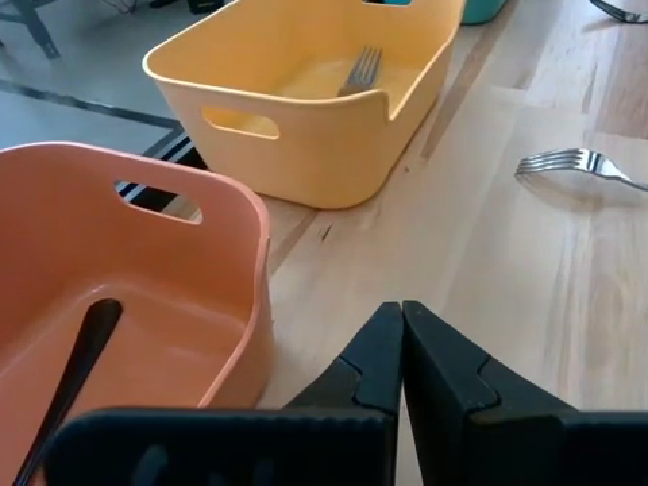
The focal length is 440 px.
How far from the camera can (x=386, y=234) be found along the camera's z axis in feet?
0.806

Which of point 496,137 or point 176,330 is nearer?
point 176,330

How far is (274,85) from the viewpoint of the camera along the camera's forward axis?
35.5cm

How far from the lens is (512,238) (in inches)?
9.07

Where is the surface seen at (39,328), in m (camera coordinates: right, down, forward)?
(-0.137, 0.042, 0.224)

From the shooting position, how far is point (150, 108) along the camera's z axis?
2.297 m

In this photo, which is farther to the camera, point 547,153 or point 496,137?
point 496,137

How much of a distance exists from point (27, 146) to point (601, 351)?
0.261 metres

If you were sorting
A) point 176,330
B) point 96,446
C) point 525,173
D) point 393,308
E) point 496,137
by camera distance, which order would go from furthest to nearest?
1. point 496,137
2. point 525,173
3. point 176,330
4. point 393,308
5. point 96,446

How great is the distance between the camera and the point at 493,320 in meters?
0.197

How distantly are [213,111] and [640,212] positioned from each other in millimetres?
245

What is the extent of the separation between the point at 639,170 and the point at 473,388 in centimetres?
26.7

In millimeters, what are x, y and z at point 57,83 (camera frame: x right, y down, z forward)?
(-1517, -917, 2644)

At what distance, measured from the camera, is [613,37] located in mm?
379

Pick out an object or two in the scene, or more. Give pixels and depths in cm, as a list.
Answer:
- dark fork [72, 378]: 20.5 cm
- salmon-red plastic bin [92, 292]: 23.6 cm
- yellow-orange bin [321, 114]: 20.2 cm
- silver fork [359, 70]: 36.9 cm

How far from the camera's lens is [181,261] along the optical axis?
0.689ft

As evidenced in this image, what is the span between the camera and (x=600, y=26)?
39.6 centimetres

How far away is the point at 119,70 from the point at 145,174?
2.902 meters
